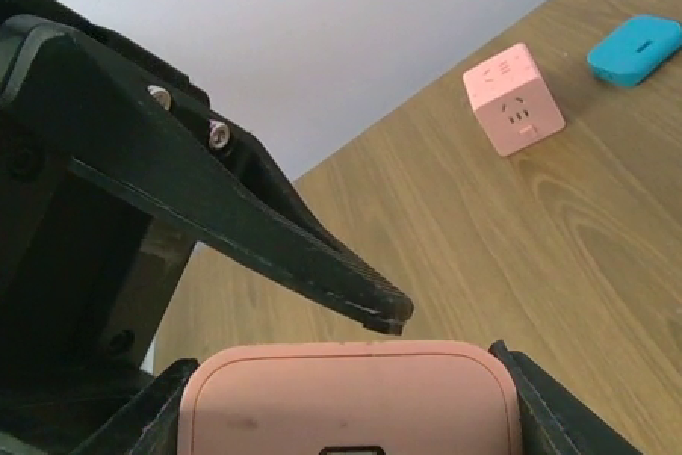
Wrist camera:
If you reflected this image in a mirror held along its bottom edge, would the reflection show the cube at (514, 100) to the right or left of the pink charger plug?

right

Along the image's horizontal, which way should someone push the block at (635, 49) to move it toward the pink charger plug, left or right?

left

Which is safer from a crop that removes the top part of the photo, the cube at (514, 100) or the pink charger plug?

the pink charger plug

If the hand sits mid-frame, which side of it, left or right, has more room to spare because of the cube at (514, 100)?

left

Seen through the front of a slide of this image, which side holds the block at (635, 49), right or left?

right

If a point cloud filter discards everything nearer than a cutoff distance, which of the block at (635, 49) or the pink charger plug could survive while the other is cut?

the block

